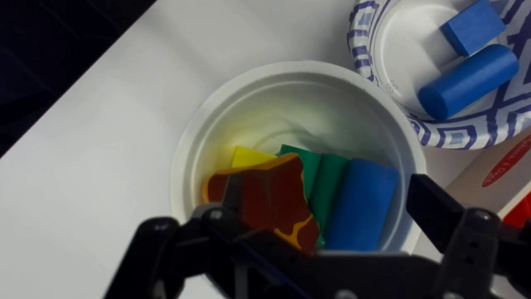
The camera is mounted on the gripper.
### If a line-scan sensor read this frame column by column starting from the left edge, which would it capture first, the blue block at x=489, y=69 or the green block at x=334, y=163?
The green block.

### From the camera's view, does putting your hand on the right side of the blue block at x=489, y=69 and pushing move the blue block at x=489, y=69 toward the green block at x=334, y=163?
Yes.

